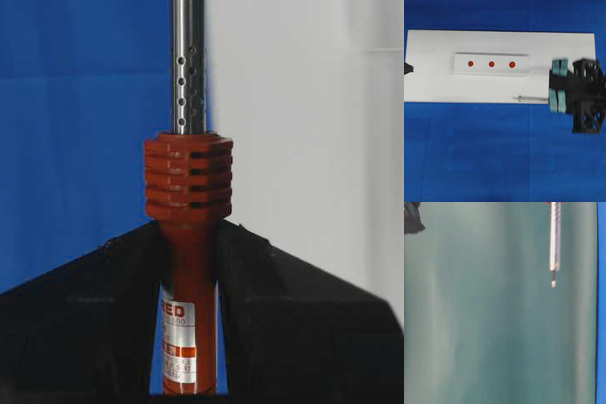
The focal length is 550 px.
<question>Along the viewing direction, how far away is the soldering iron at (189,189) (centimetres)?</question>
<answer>14.4 cm</answer>
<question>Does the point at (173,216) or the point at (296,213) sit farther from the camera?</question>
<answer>the point at (296,213)</answer>
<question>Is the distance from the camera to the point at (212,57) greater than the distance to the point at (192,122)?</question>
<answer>yes</answer>
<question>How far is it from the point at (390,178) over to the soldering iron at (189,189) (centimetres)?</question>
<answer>21.4 cm</answer>
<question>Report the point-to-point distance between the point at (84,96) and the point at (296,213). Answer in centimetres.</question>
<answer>14.3 cm</answer>
